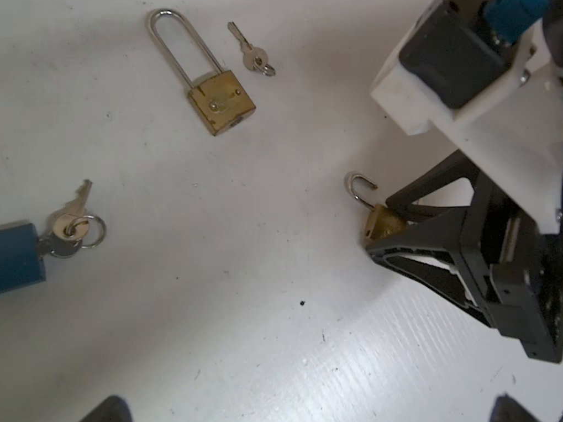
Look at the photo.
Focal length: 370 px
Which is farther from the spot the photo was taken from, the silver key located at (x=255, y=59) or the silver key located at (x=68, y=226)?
silver key located at (x=255, y=59)
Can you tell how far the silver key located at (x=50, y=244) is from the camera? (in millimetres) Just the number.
166
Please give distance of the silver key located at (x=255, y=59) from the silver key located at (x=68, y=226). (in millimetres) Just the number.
139
